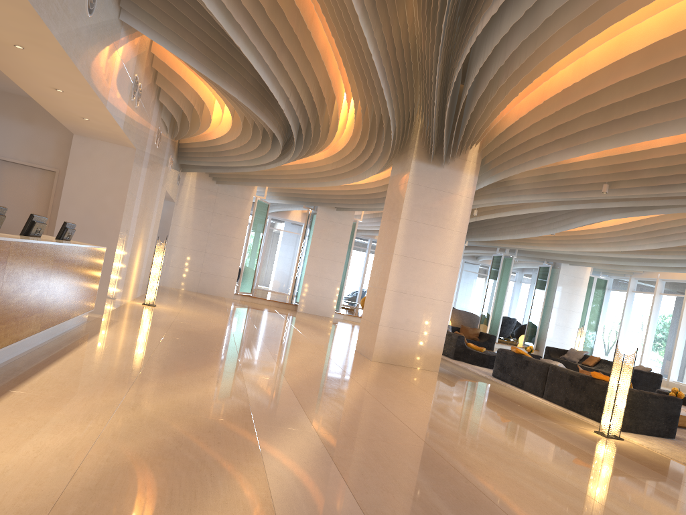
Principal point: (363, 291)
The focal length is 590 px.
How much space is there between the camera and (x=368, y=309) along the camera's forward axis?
11.1 meters

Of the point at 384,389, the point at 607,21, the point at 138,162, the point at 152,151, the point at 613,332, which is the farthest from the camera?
the point at 613,332

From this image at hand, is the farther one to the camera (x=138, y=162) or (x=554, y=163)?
(x=554, y=163)

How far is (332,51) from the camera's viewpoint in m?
7.94

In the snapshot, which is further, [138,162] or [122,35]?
[138,162]

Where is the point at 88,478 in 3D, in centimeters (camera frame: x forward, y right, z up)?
(298, -138, -93)

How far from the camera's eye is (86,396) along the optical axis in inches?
175

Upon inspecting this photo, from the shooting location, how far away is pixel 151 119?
397 inches

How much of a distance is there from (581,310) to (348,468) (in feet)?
65.1

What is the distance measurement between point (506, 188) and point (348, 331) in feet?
18.9

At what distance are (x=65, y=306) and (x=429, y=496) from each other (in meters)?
4.78

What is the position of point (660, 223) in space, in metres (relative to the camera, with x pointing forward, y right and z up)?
(13.09, 6.54, 1.50)

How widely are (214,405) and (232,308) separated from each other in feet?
34.7

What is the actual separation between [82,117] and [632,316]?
19583 mm

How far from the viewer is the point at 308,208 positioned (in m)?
19.9

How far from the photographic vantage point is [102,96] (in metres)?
6.32

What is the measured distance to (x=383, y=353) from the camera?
10251 millimetres

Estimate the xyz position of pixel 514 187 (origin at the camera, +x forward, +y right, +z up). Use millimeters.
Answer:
(11681, 2974, 2051)

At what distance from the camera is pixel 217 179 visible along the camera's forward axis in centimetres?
1868

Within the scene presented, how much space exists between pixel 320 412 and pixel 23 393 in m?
2.42

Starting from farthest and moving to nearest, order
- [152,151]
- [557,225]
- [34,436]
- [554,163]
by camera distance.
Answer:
[557,225] > [152,151] > [554,163] > [34,436]

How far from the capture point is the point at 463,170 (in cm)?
1042

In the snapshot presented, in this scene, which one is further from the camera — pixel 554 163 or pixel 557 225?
pixel 557 225
